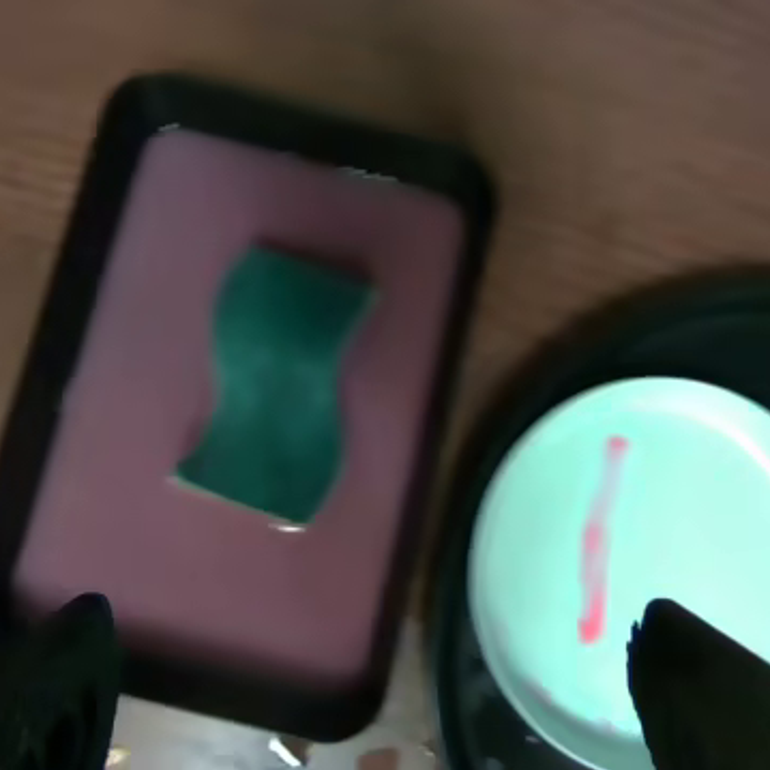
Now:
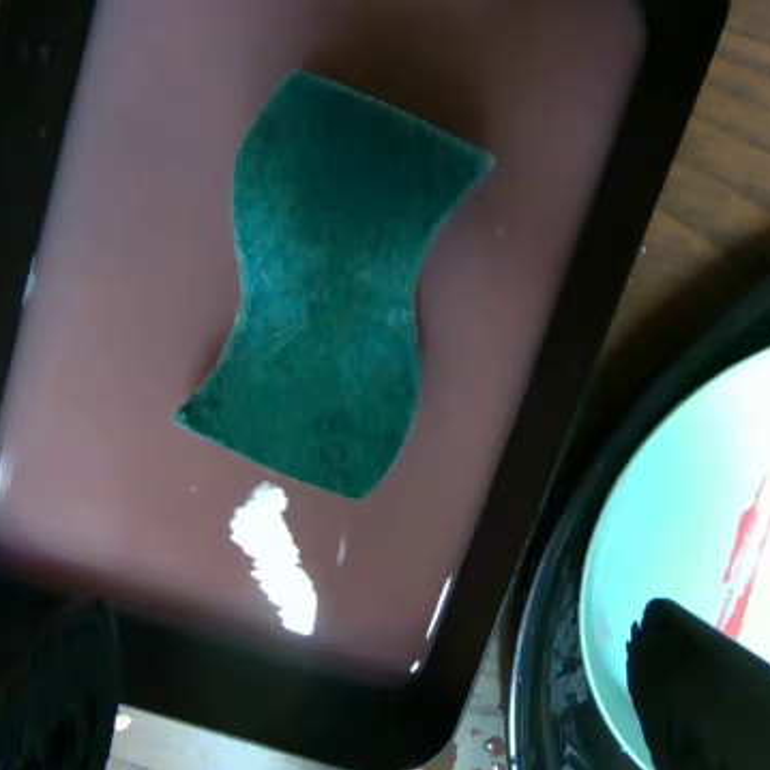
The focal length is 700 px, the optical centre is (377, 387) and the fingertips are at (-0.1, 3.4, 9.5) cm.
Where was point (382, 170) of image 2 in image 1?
[307, 302]
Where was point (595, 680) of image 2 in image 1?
[502, 678]
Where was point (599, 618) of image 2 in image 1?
[498, 626]
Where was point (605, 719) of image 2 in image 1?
[519, 710]
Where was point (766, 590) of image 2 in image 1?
[615, 587]
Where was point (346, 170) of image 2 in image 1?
[284, 304]
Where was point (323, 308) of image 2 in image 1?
[273, 395]
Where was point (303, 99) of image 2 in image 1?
[257, 264]
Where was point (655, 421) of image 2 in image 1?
[505, 458]
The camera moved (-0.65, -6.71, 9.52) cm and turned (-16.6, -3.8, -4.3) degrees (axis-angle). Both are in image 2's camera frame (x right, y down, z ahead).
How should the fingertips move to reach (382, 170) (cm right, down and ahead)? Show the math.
In image 1: (307, 302)
Lens distortion: small
Without the rotation = (307, 302) rotated by (16.6, 3.8, 4.3) degrees = (365, 79)
Disparity in y = 79 - 170 = -91 px
Pixels from centre = 79 - 387 = -308 px
Depth = (focal length * move down - pixels from centre * move ahead) / disparity = (700 * (-6.71) - (-308) * 9.52) / (-91) = (-4697 - (-2932.16)) / (-91) = -1764.84 / (-91) = 19.4 cm
Right of the camera = (x - centre x) * depth / focal length = (382 - 377) * 19.4 / 700 = 0.1 cm
Down from the camera = (y - centre y) * depth / focal length = (170 - 387) * 19.4 / 700 = -6.0 cm
Offset = (right, down, depth) - fingertips = (0.1, -6.0, 19.4) - (-0.1, 3.4, 9.5) = (0.2, -9.4, 9.9) cm
Would the fingertips close on that exact spot? no
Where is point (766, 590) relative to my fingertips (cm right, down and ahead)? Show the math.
In image 1: (615, 587)
Lens distortion: small
Without the rotation = (615, 587) rotated by (16.6, 3.8, 4.3) degrees = (649, 400)
Disparity in y = 400 - 590 = -190 px
Pixels from centre = 400 - 387 = 13 px
Depth = (focal length * move down - pixels from centre * move ahead) / disparity = (700 * (-6.71) - 13 * 9.52) / (-190) = (-4697 - 123.76) / (-190) = -4820.76 / (-190) = 25.4 cm
Right of the camera ≈ 14.3 cm
Down from the camera ≈ 7.5 cm
Offset = (right, down, depth) - fingertips = (14.3, 7.5, 25.4) - (-0.1, 3.4, 9.5) = (14.4, 4.1, 15.9) cm
Would the fingertips close on that exact spot? no
